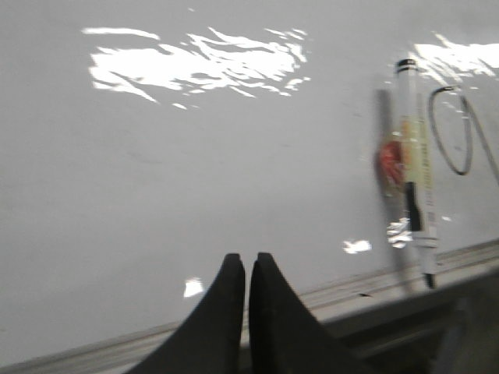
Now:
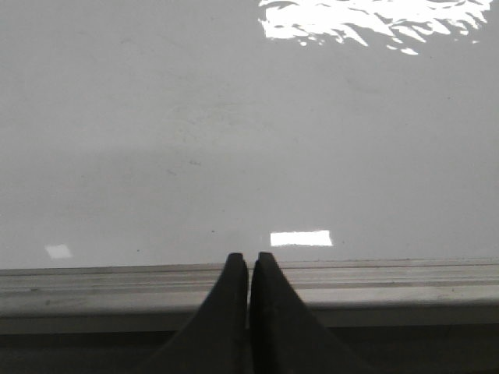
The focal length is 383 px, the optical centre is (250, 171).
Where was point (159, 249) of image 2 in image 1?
out of view
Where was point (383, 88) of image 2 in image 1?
[164, 158]
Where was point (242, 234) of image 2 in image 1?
[28, 325]
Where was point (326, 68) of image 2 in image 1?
[108, 143]
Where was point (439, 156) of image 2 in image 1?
[219, 212]
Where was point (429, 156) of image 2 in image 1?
[210, 213]
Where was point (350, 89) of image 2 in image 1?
[134, 161]
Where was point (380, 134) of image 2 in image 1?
[166, 200]
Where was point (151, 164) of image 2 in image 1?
out of view
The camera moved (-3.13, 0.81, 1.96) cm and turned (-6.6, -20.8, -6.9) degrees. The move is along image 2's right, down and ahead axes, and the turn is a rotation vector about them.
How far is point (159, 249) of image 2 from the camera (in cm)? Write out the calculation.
Match in image 1: out of view, so can't triangulate
Depth ≈ 17.7 cm
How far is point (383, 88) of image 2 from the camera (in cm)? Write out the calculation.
Match in image 1: (164, 158)
Lens distortion: small
Corrected for the turn = (164, 158) rotated by (6.6, 20.8, 6.9) degrees = (309, 112)
Shift in x = 309 − 383 = -74 px
Pixels from centre = 309 − 250 = 59 px
Depth = (focal length × move right − pixels from centre × move ahead) / shift = (383 × (-3.13) − 59 × 1.96) / (-74) = (-1198.79 − 115.64) / (-74) = -1314.43 / (-74) = 17.8 cm
